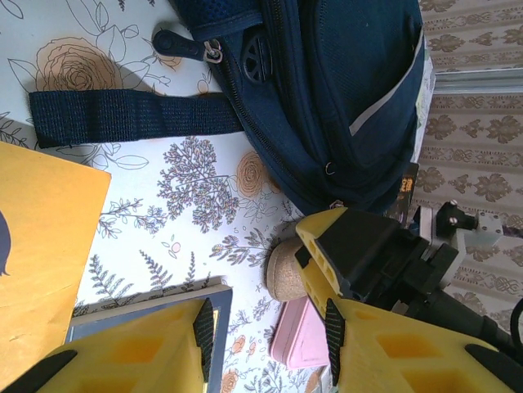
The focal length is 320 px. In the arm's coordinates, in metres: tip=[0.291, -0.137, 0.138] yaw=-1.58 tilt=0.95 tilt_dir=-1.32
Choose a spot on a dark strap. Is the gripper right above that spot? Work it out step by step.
Dark strap: pixel (93, 116)
Going straight down, the gripper lands at: (93, 238)
Error right in the picture ~ 0.011 m
Error up in the picture ~ 0.058 m
Picture right, in the arm's axes = (cos(yaw), sin(yaw)) = (cos(-1.58), sin(-1.58)) = (-0.009, -1.000)
Picture up, in the arm's axes = (-sin(yaw), cos(yaw)) = (1.000, -0.009)
Move = error right * picture right + error up * picture up = 0.011 * (-0.009, -1.000) + 0.058 * (1.000, -0.009) = (0.058, -0.012) m
Goal = tip + move = (0.291, -0.137) + (0.058, -0.012) = (0.349, -0.149) m
Distance to move = sqrt(0.058**2 + (-0.012)**2) = 0.059 m
Lined up (within 0.02 m)? 0.059 >= 0.02, so no
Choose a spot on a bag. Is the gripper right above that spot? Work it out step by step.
Bag: pixel (319, 77)
Going straight down, the gripper lands at: (93, 238)
Error right in the picture ~ 0.139 m
Error up in the picture ~ 0.082 m
Picture right, in the arm's axes = (cos(yaw), sin(yaw)) = (cos(-1.58), sin(-1.58)) = (-0.009, -1.000)
Picture up, in the arm's axes = (-sin(yaw), cos(yaw)) = (1.000, -0.009)
Move = error right * picture right + error up * picture up = 0.139 * (-0.009, -1.000) + 0.082 * (1.000, -0.009) = (0.081, -0.140) m
Goal = tip + move = (0.291, -0.137) + (0.081, -0.140) = (0.372, -0.277) m
Distance to move = sqrt(0.081**2 + (-0.140)**2) = 0.162 m
Lined up (within 0.02 m)? 0.162 >= 0.02, so no
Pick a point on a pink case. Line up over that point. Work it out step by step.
Pink case: pixel (298, 347)
Going straight down, the gripper lands at: (93, 238)
Error right in the picture ~ 0.188 m
Error up in the picture ~ -0.183 m
Picture right, in the arm's axes = (cos(yaw), sin(yaw)) = (cos(-1.58), sin(-1.58)) = (-0.009, -1.000)
Picture up, in the arm's axes = (-sin(yaw), cos(yaw)) = (1.000, -0.009)
Move = error right * picture right + error up * picture up = 0.188 * (-0.009, -1.000) + (-0.183) * (1.000, -0.009) = (-0.185, -0.186) m
Goal = tip + move = (0.291, -0.137) + (-0.185, -0.186) = (0.106, -0.323) m
Distance to move = sqrt((-0.185)**2 + (-0.186)**2) = 0.262 m
Lined up to begin with (within 0.02 m)? 0.262 >= 0.02, so no
